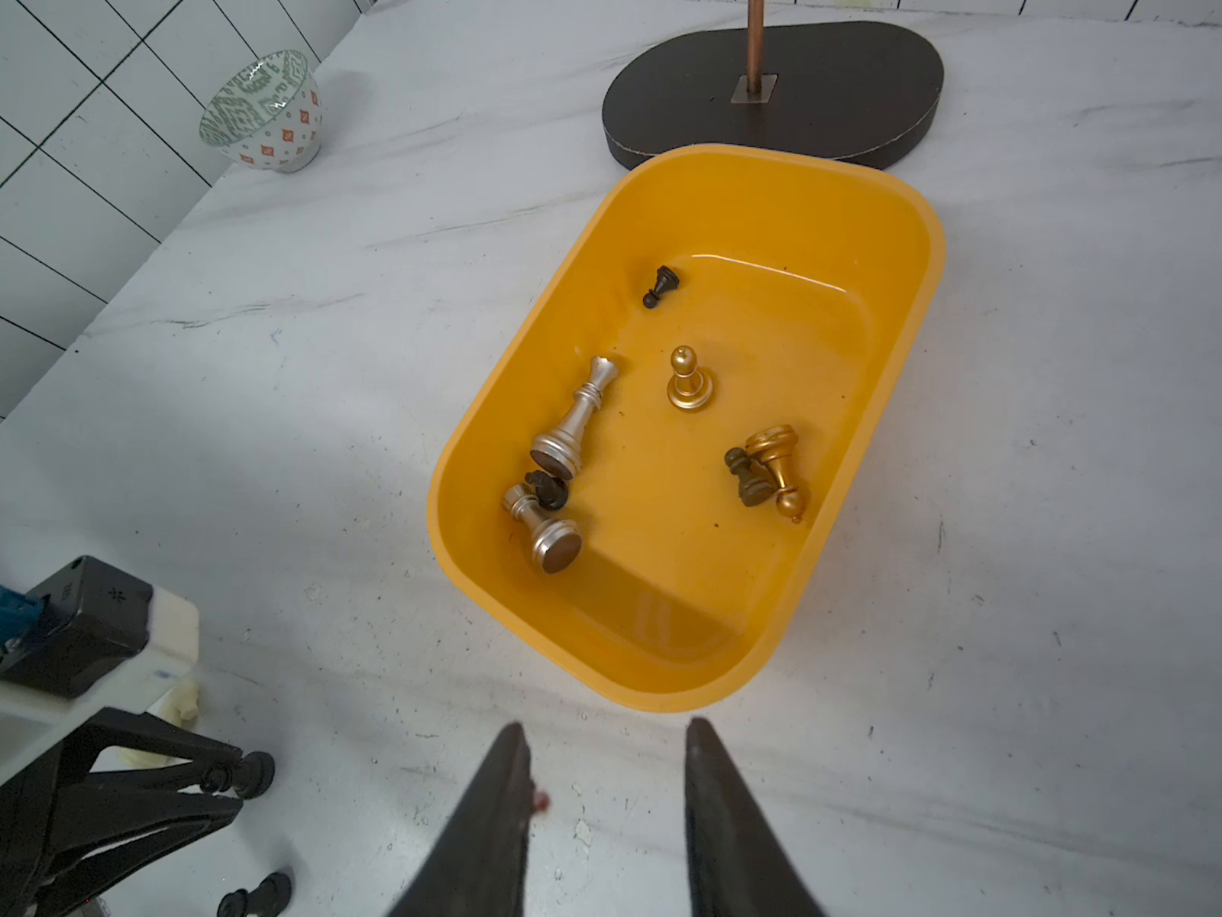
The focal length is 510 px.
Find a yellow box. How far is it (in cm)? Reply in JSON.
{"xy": [690, 691], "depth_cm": 17.5}
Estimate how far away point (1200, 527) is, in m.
0.206
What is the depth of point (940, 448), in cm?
24.4
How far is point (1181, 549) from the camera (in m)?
0.205
